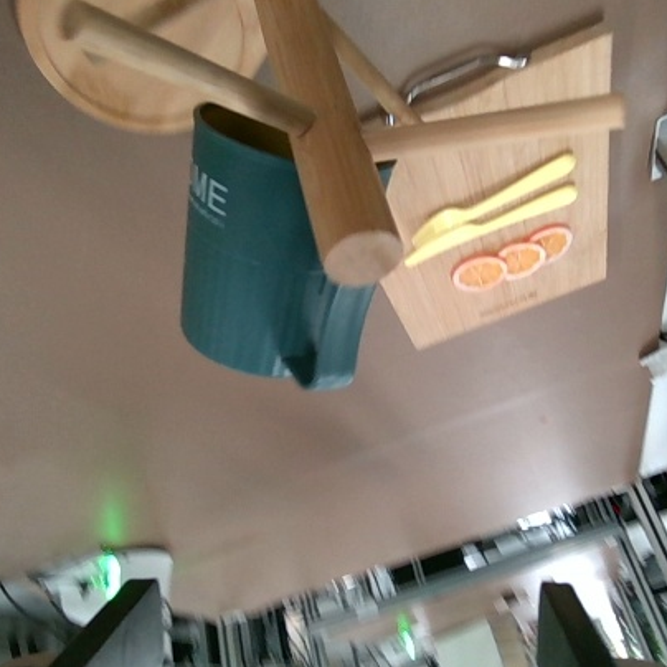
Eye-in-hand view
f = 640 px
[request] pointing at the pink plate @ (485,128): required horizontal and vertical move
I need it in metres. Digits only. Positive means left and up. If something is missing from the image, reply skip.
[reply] skip
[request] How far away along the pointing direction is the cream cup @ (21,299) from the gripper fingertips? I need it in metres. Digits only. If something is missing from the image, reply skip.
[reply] skip
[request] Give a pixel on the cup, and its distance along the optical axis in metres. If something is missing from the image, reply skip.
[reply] (245,271), 0.239 metres
